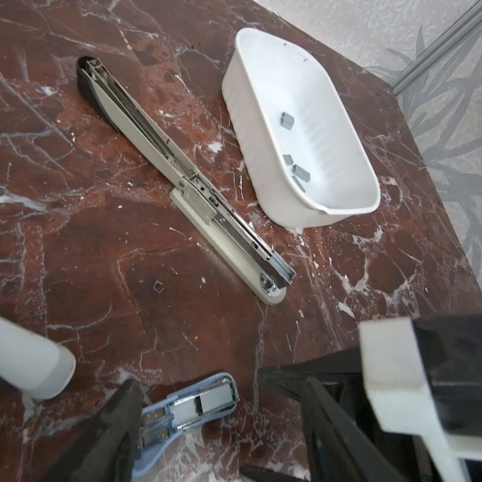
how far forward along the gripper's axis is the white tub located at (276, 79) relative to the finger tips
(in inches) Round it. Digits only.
16
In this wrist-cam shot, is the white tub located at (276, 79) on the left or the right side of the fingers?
right
